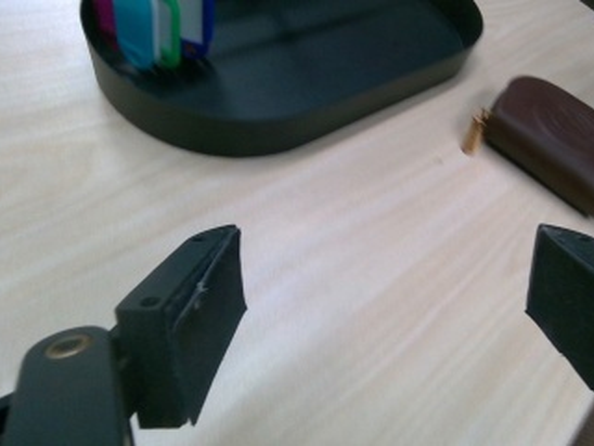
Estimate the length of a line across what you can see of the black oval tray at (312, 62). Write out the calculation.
Real size: about 22.6 cm
Opposite edges: (97, 78), (446, 78)
Size in the image = 446 - 97 = 349 px
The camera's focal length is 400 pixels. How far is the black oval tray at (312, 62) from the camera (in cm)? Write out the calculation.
Depth = focal length * real size / size in the image = 400 * 22.6 / 349 = 25.9 cm
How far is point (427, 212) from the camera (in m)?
0.237
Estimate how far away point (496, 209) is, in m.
0.255
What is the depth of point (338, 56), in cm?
29.2
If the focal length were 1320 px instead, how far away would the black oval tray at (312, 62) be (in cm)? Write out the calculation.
Depth = focal length * real size / size in the image = 1320 * 22.6 / 349 = 85.5 cm
